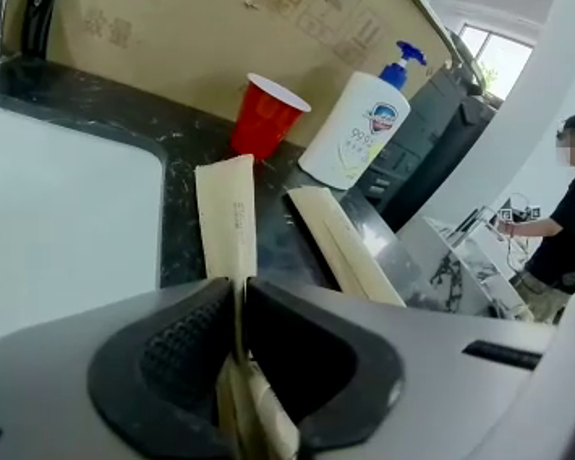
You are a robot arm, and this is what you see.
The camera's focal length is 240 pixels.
Operator: how far away is the red plastic cup at pixel column 269, row 115 from the camera in this shot
Roughly is fine. Tell me briefly.
Robot: It's roughly 0.22 meters from the lens.
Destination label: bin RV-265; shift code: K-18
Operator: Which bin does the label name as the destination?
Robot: The destination is bin RV-265.
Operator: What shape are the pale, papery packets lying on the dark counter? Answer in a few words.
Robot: Long, narrow strips
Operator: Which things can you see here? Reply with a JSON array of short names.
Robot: ["cup", "pump bottle", "paper packets", "cardboard box", "white board or tray", "dark countertop", "gripper", "person", "window"]
Operator: Range to the point at column 240, row 248? Roughly is fine. Tell me briefly.
Robot: Its depth is about 0.12 meters.
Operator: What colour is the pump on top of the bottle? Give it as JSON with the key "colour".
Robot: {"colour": "blue"}
